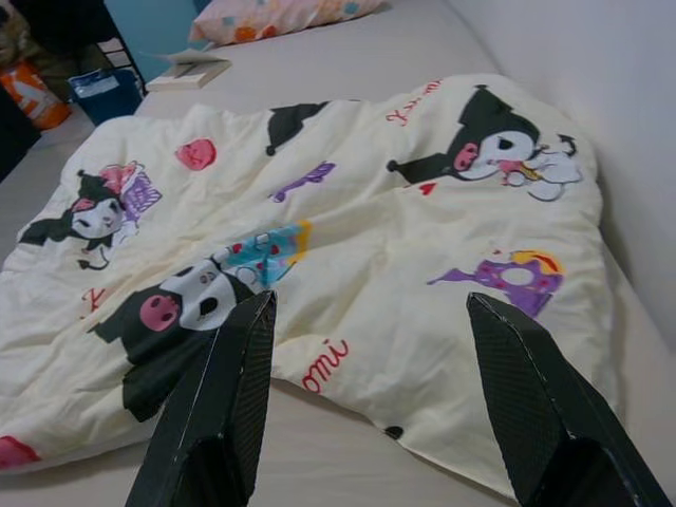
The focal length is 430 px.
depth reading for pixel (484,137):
59.9 centimeters
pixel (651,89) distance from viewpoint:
47.3 centimeters
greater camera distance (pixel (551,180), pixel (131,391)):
pixel (551,180)
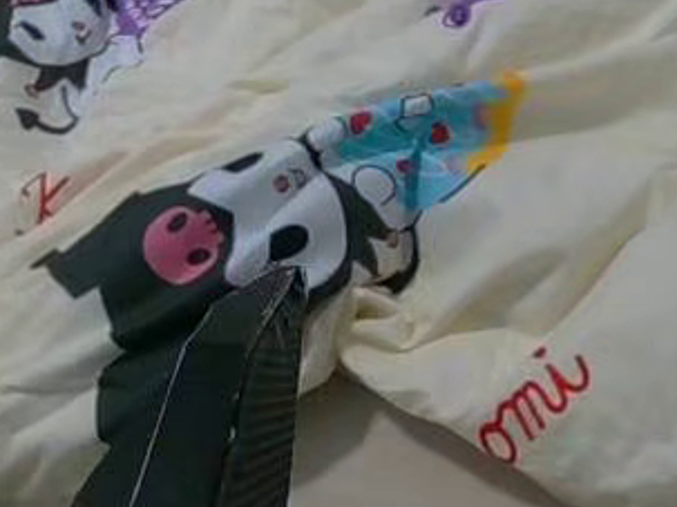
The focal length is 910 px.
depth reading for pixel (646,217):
46.4 centimeters
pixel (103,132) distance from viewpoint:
63.2 centimeters
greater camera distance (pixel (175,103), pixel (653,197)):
pixel (175,103)
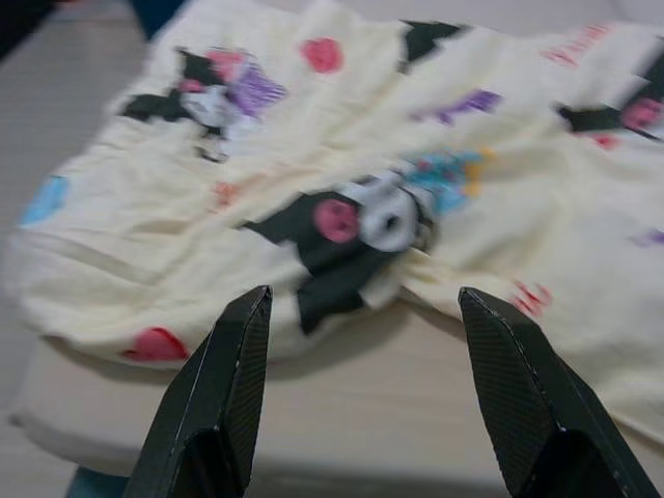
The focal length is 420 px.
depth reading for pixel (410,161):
44.4 centimeters
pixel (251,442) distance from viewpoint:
8.0 centimeters
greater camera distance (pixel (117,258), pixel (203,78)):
pixel (203,78)
